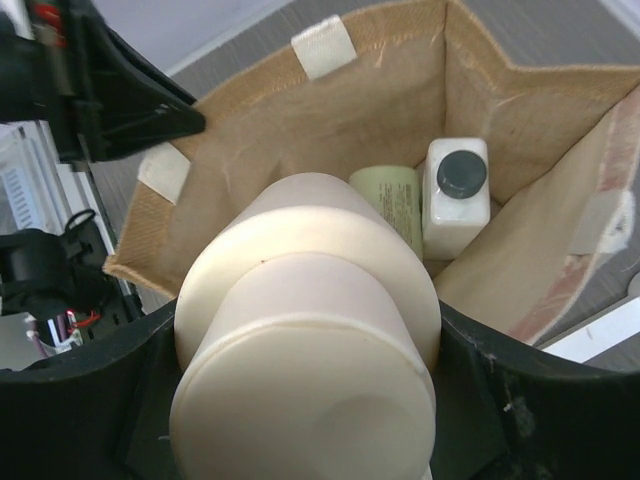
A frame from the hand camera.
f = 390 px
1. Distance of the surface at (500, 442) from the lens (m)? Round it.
About 0.07 m
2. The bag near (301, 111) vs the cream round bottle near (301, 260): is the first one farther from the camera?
Yes
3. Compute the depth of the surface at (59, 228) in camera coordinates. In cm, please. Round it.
About 57 cm
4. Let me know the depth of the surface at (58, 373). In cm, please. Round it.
About 7 cm
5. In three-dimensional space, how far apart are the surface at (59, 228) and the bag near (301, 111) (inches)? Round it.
About 17 in
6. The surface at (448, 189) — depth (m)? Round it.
About 0.30 m
